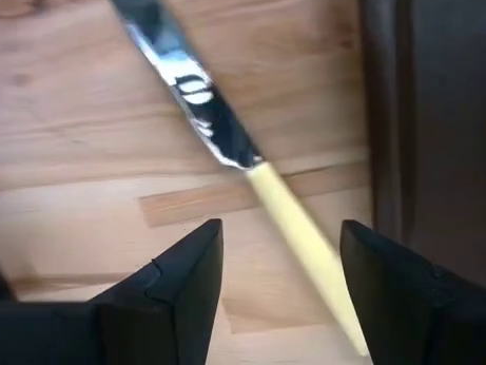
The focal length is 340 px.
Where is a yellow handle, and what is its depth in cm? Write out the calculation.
Pixel: (312, 249)
Edges: (303, 265), (331, 247)
Span in the image = √((331 - 303)² + (265 - 247)²) = 33 px
Real span ≈ 1.6 cm
Depth = focal length · real span / span in the image = 340 · 1.6 / 33 = 16.5 cm
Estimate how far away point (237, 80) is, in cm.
12.7
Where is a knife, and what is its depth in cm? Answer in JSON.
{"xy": [151, 23], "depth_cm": 11.9}
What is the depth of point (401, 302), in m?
0.07
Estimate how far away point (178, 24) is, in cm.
11.9
